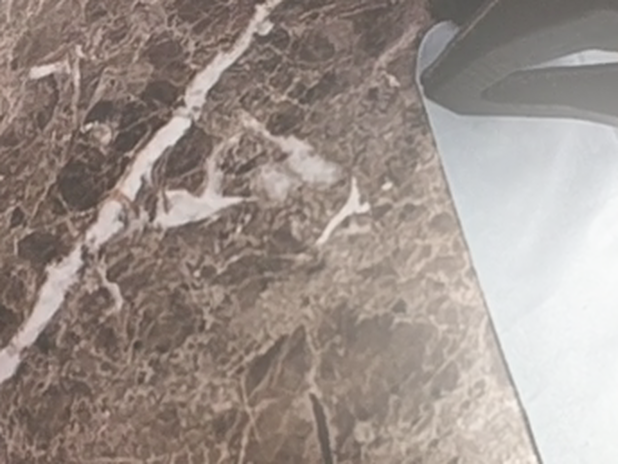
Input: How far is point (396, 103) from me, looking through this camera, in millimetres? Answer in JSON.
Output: {"value_mm": 152}
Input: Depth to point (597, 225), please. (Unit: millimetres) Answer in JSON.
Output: {"value_mm": 145}
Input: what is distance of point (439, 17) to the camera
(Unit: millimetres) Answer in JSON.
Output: {"value_mm": 155}
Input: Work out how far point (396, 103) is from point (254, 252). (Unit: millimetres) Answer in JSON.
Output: {"value_mm": 51}
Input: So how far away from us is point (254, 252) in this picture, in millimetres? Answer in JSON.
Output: {"value_mm": 140}
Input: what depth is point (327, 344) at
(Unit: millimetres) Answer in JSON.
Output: {"value_mm": 136}
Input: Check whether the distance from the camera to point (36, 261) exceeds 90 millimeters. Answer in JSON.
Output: {"value": true}
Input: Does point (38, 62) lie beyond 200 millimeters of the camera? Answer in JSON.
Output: {"value": false}
